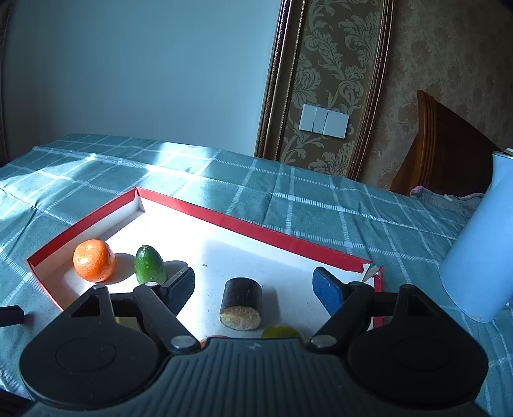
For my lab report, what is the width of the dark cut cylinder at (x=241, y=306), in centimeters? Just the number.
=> 3.2
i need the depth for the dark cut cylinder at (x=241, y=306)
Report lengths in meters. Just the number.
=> 0.175
